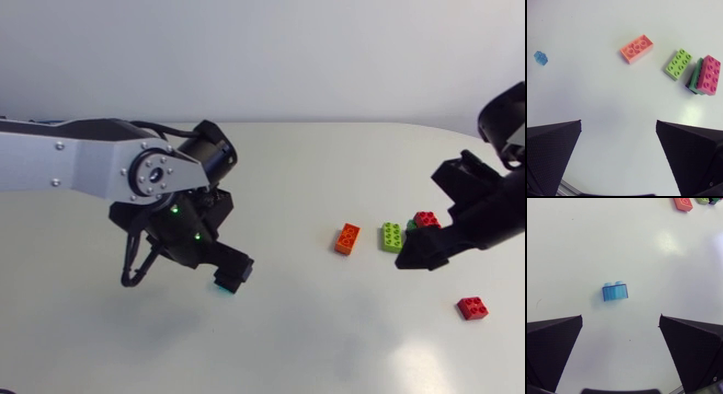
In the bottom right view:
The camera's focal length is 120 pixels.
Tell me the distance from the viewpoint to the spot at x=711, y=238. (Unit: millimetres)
about 210 millimetres
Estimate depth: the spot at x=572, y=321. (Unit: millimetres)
about 89 millimetres
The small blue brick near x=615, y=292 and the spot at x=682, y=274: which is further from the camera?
the spot at x=682, y=274
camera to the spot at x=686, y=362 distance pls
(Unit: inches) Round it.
about 3 inches
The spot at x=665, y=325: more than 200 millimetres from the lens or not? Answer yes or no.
no
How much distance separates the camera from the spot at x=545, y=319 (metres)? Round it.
about 0.18 metres
